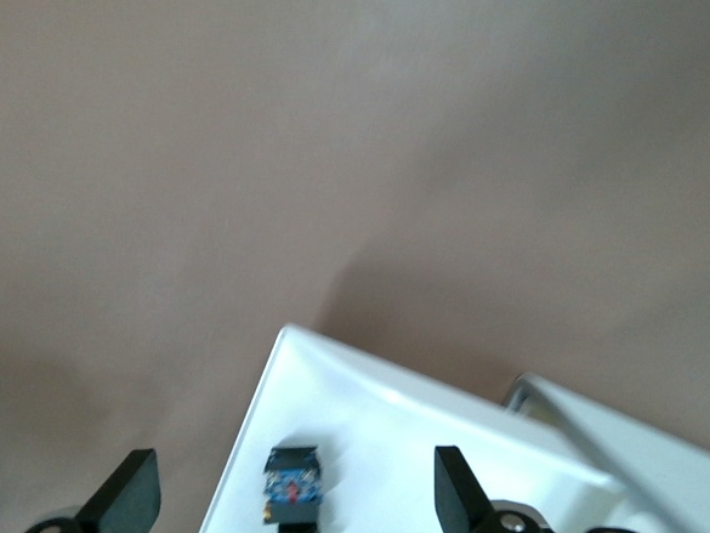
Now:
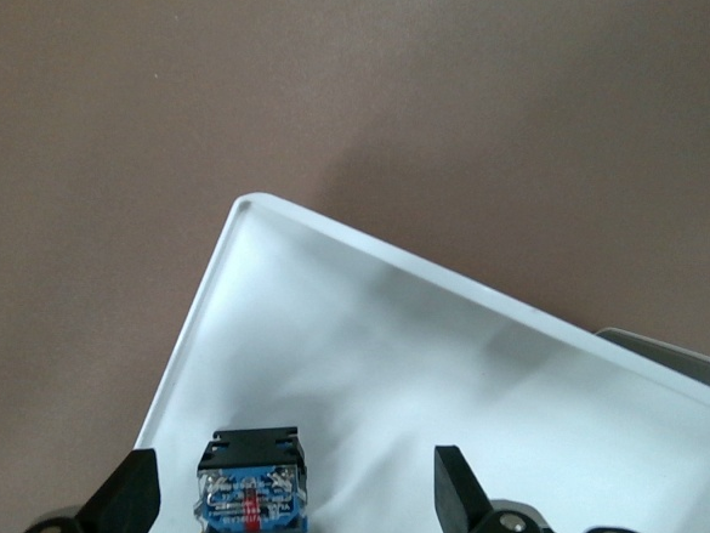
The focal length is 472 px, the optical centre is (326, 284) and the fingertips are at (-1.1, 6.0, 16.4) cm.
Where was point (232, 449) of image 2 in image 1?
[282, 460]
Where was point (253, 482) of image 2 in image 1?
[293, 477]
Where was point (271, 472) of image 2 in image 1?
[302, 471]
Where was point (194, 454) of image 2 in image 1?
[261, 459]
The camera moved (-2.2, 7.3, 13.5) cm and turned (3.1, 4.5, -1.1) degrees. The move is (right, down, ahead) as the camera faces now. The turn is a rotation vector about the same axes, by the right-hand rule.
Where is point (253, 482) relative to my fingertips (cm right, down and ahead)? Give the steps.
Match in image 1: (293, 477)
Lens distortion: small
Corrected for the turn = (293, 477) rotated by (-3.1, -4.5, 1.1) degrees = (250, 508)
Shift in y = 508 - 482 = 26 px
Pixels from centre = 508 - 284 = 224 px
Depth = (focal length * move down - pixels from centre * move ahead) / shift = (472 * 7.3 - 224 * 13.5) / 26 = (3445.6 - 3024) / 26 = 421.6 / 26 = 16.2 cm
Right of the camera = (x - centre x) * depth / focal length = (253 - 326) * 16.2 / 472 = -2.5 cm
Down from the camera = (y - centre y) * depth / focal length = (482 - 284) * 16.2 / 472 = 6.8 cm
From the fingertips = (right, down, depth) - fingertips = (-2.5, 6.8, 16.2) - (-1.1, 6.0, 16.4) = (-1.4, 0.8, -0.2) cm
Between the fingers? yes
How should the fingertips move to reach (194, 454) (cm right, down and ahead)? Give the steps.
Match in image 1: (261, 459)
Lens distortion: small
Corrected for the turn = (261, 459) rotated by (-3.1, -4.5, 1.1) degrees = (217, 490)
Shift in y = 490 - 454 = 36 px
Pixels from centre = 490 - 284 = 206 px
Depth = (focal length * move down - pixels from centre * move ahead) / shift = (472 * 7.3 - 206 * 13.5) / 36 = (3445.6 - 2781) / 36 = 664.6 / 36 = 18.5 cm
Right of the camera = (x - centre x) * depth / focal length = (194 - 326) * 18.5 / 472 = -5.2 cm
Down from the camera = (y - centre y) * depth / focal length = (454 - 284) * 18.5 / 472 = 6.7 cm
From the fingertips = (right, down, depth) - fingertips = (-5.2, 6.7, 18.5) - (-1.1, 6.0, 16.4) = (-4.1, 0.7, 2.1) cm
Between the fingers? no
